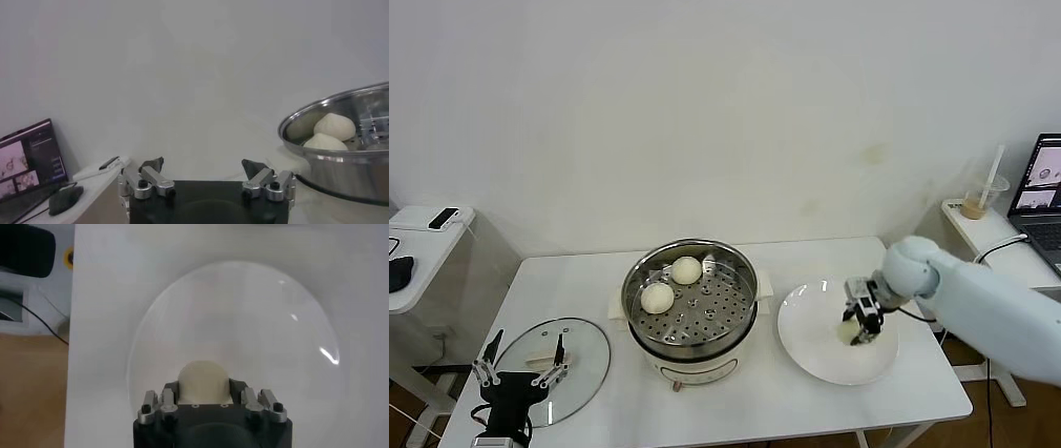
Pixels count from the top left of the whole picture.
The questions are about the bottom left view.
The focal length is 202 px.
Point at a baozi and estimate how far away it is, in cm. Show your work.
Location: (204, 375)
Edge pixels: (179, 383), (228, 381)
Apparent span = √((228 - 179)² + (383 - 381)²) = 49 px
True span ≈ 5.6 cm
Depth = focal length · true span / apparent span = 202 · 5.6 / 49 = 23.1 cm
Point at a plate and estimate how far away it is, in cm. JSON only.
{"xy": [243, 315], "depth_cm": 30.5}
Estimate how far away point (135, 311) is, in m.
0.284
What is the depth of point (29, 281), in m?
0.738
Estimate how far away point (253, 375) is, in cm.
31.1
